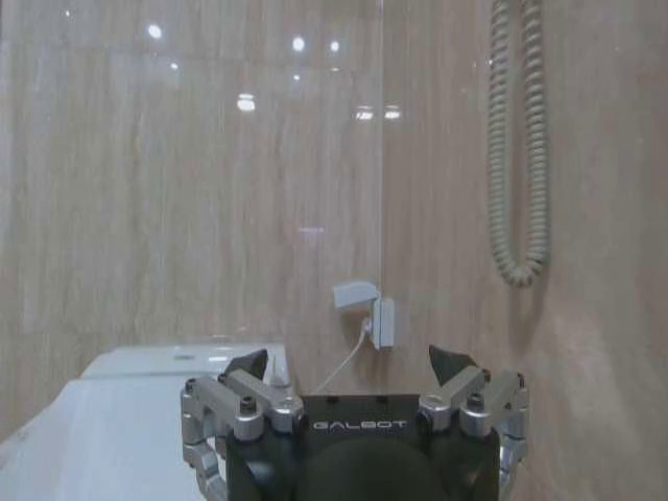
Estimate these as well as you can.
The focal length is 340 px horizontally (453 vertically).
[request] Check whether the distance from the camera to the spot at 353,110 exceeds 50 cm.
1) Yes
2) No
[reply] 1
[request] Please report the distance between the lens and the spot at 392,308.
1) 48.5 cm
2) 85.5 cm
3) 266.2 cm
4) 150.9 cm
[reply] 2
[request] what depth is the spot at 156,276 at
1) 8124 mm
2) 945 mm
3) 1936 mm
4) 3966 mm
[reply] 2
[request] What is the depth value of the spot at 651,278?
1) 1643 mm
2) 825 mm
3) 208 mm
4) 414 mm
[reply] 3
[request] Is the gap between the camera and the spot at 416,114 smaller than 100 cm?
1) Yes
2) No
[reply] 1
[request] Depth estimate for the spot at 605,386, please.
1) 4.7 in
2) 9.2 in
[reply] 2
